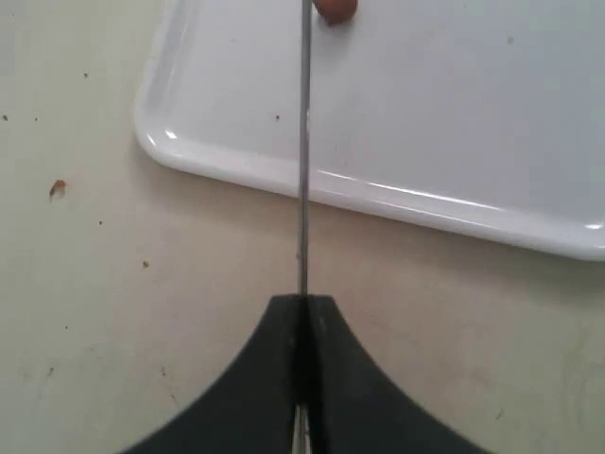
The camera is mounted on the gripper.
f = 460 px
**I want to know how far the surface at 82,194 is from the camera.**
25.7 cm from the camera.

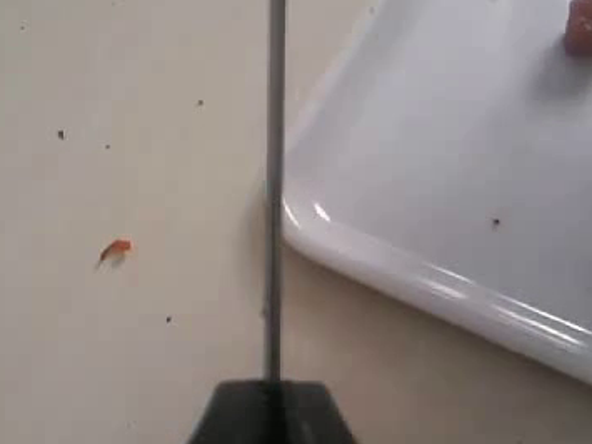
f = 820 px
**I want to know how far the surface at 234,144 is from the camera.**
29.7 cm from the camera.

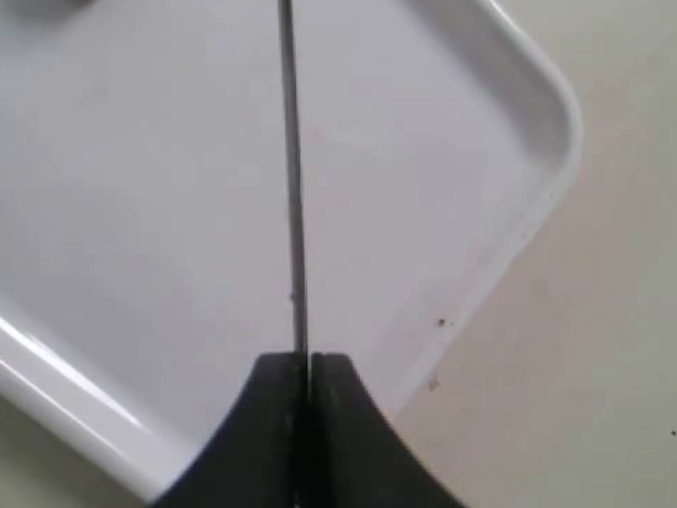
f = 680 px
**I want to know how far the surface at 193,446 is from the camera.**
20.9 cm from the camera.

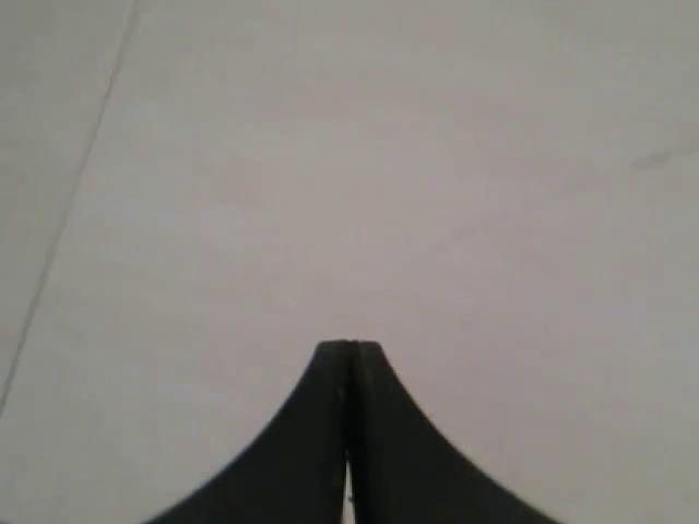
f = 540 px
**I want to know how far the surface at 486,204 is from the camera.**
30.2 cm from the camera.

